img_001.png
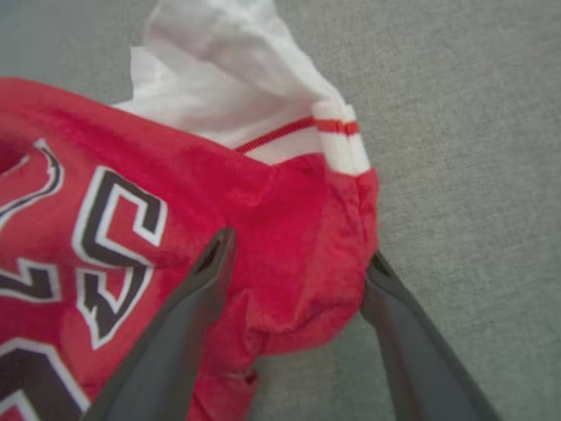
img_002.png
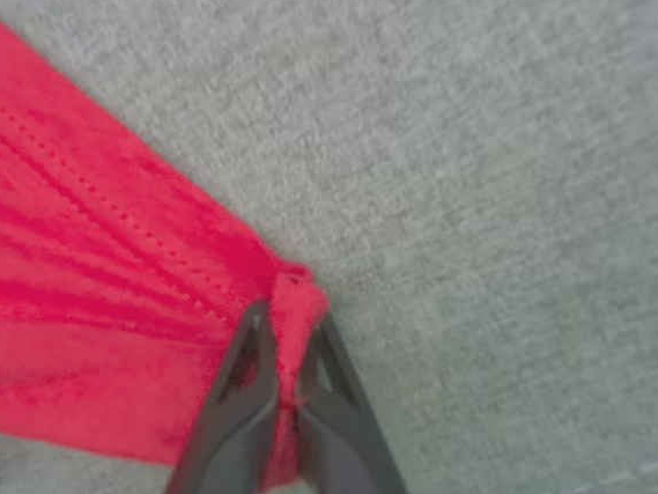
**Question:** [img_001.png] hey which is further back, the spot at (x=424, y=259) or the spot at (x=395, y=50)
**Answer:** The spot at (x=395, y=50)

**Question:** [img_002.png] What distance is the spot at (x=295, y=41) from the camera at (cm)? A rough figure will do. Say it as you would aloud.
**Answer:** Eleven centimetres

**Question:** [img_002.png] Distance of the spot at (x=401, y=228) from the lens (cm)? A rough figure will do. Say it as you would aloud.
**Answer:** Twelve centimetres

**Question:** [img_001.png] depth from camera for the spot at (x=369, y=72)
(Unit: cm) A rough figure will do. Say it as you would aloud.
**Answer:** Thirteen centimetres

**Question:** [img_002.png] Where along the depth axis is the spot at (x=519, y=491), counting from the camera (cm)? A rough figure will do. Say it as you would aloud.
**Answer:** Thirteen centimetres

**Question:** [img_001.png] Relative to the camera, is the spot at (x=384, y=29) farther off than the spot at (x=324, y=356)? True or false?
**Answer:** True

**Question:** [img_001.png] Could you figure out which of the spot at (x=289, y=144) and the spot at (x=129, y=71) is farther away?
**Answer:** The spot at (x=129, y=71)

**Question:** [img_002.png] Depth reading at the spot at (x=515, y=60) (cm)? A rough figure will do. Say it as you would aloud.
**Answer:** Eleven centimetres

